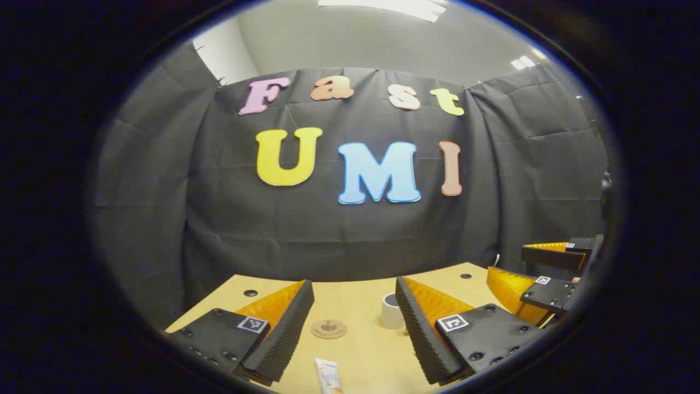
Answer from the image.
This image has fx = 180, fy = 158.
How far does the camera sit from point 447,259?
859 mm
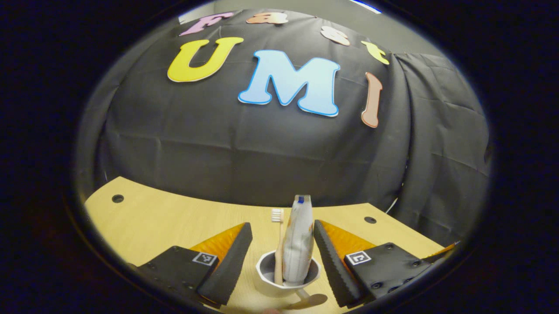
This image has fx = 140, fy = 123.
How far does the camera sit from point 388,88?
560 mm
